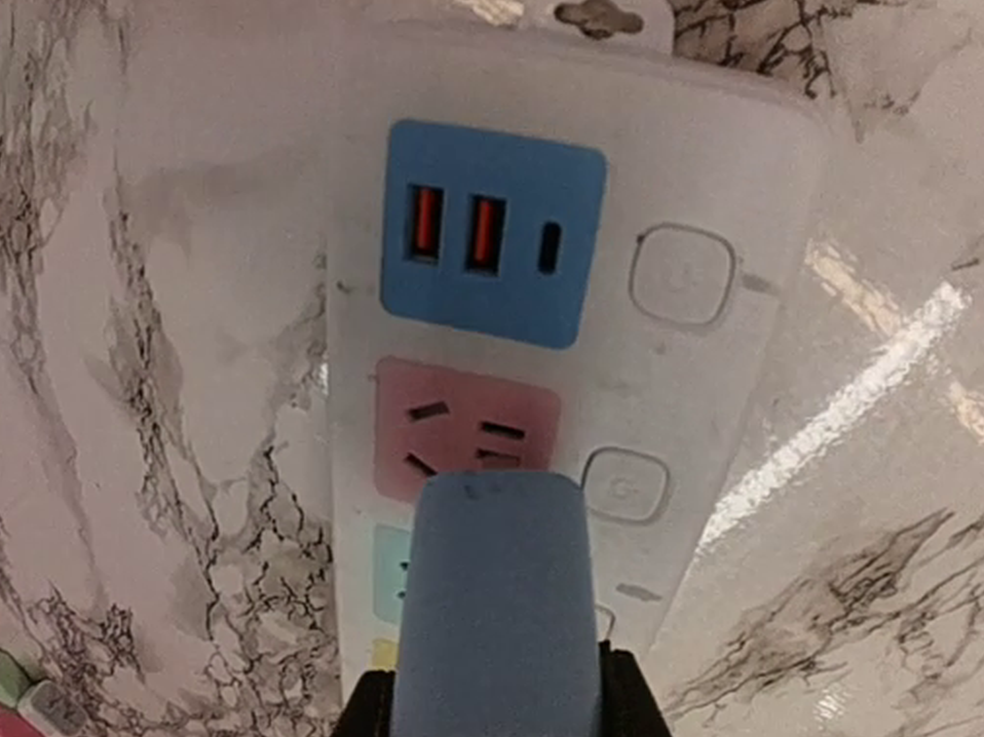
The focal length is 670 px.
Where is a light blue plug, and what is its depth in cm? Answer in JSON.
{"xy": [499, 683], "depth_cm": 7.5}
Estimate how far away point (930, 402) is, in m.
0.125
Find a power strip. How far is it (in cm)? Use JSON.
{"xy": [569, 211], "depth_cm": 9.9}
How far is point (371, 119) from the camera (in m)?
0.100
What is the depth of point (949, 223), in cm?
10.7
